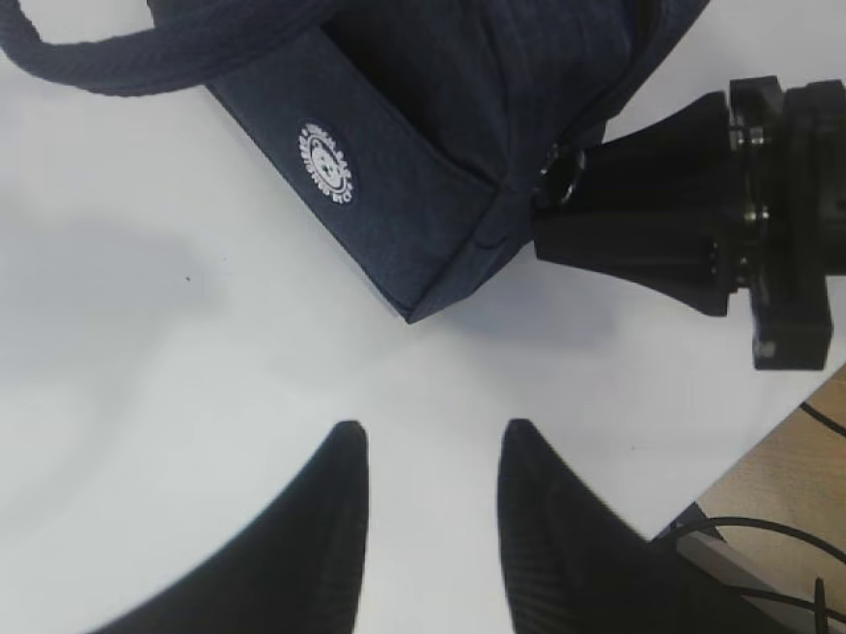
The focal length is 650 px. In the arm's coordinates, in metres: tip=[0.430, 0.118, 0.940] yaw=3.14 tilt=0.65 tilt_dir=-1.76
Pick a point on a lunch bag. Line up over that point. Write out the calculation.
Lunch bag: pixel (413, 118)
Spot straight below the gripper: (372, 480)
Offset right in the image ≈ 0.001 m
Offset up in the image ≈ 0.105 m
Image right, in the arm's axes = (cos(yaw), sin(yaw)) = (cos(3.14), sin(3.14)) = (-1.000, 0.002)
Image up, in the arm's axes = (-sin(yaw), cos(yaw)) = (-0.002, -1.000)
Move = offset right · image right + offset up · image up = 0.001 · (-1.000, 0.002) + 0.105 · (-0.002, -1.000) = (-0.001, -0.105) m
Target = tip + move = (0.430, 0.118) + (-0.001, -0.105) = (0.429, 0.013) m
Length of the move = √((-0.001)² + (-0.105)²) = 0.105 m
Lined up to begin with (within 0.02 m)? 0.105 ≥ 0.02, so no
